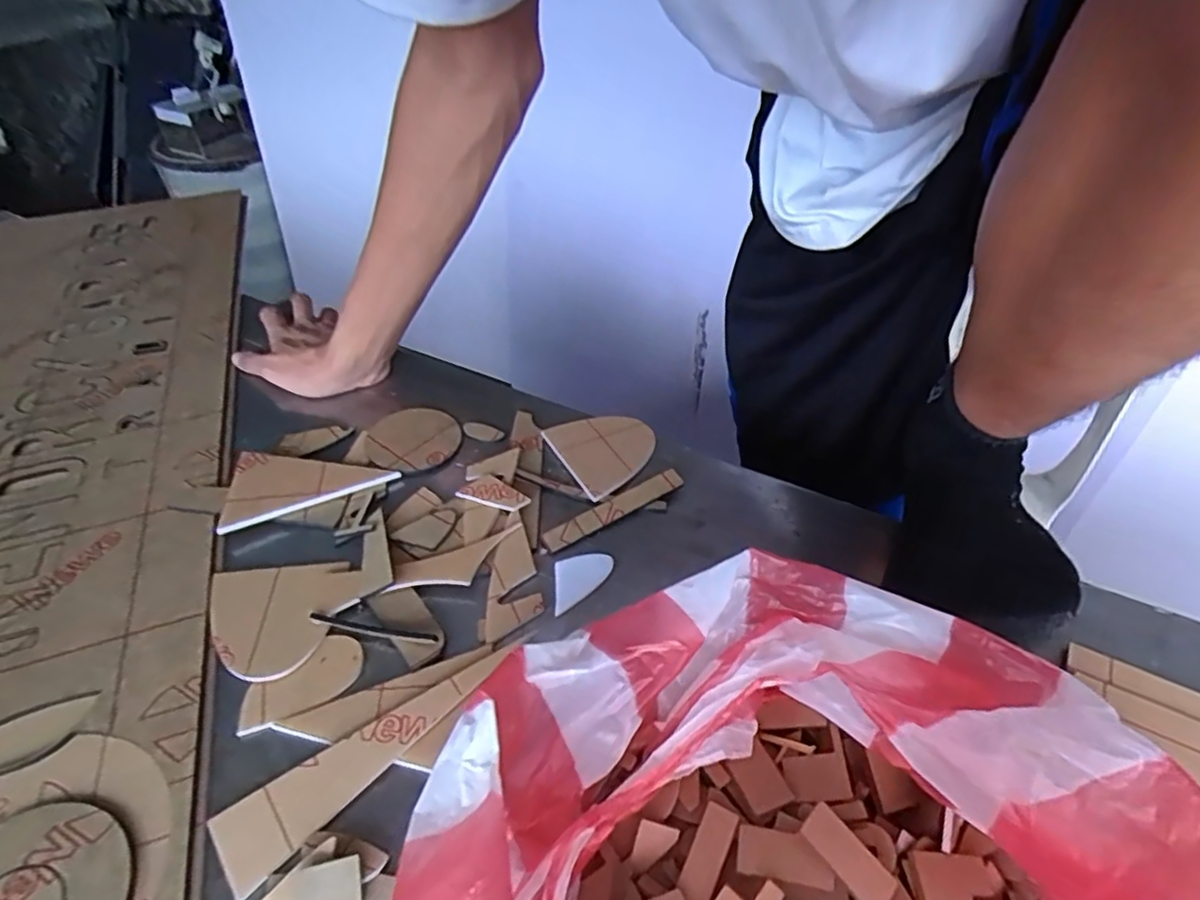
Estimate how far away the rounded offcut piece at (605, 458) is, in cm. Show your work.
Endpoints: (550, 427), (605, 498)
True size ≈ 6.8 cm
Size in pixels = √((605 - 550)² + (498 - 427)²) = 90 px
Focal length ≈ 640 px
Depth = focal length × true size / size in pixels = 640 × 6.8 / 90 = 48.4 cm
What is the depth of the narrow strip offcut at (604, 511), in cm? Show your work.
Endpoints: (542, 546), (680, 475)
True size ≈ 10.6 cm
Size in pixels = √((680 - 542)² + (546 - 475)²) = 155 px
Depth = focal length × true size / size in pixels = 640 × 10.6 / 155 = 43.8 cm
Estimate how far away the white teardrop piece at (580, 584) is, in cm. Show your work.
Endpoints: (554, 604), (614, 561)
True size ≈ 4.7 cm
Size in pixels = √((614 - 554)² + (604 - 561)²) = 74 px
Depth = focal length × true size / size in pixels = 640 × 4.7 / 74 = 40.6 cm
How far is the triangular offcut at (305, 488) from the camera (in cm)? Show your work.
Endpoints: (216, 531), (400, 472)
True size ≈ 13.6 cm
Size in pixels = √((400 - 216)² + (531 - 472)²) = 193 px
Depth = focal length × true size / size in pixels = 640 × 13.6 / 193 = 45.1 cm
